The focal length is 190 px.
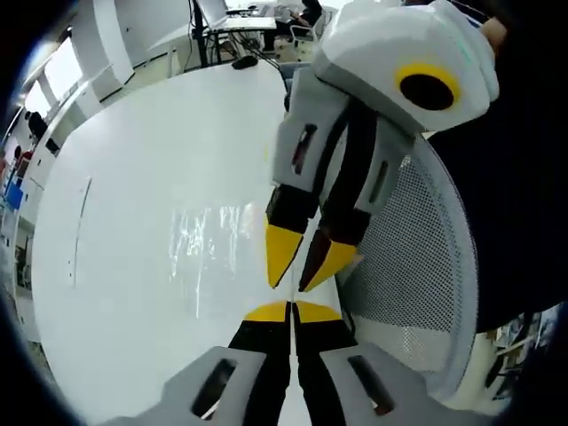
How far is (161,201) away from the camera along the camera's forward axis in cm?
28.5

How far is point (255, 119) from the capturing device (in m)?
0.371

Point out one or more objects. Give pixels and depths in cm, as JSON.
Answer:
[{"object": "white table", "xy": [133, 160], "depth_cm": 31.8}]

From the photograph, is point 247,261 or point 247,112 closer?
point 247,261

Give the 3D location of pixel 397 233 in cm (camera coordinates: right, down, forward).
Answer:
(14.2, 2.6, 21.7)

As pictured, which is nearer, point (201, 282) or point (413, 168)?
point (413, 168)

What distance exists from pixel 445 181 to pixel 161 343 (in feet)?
1.495

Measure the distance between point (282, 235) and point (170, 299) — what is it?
24.1cm

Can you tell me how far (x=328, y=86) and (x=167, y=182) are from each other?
0.335 meters

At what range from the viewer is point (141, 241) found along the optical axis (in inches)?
9.95

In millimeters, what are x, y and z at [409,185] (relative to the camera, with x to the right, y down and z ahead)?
(151, -35, 199)

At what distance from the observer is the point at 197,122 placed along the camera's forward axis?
0.364 metres

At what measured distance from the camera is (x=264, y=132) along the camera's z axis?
1.167 ft

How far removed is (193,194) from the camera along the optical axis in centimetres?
29.3

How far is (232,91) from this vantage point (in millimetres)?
418

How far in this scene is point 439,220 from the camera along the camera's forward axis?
16.7 cm

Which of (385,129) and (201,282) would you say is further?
(201,282)

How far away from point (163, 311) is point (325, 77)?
0.337 meters
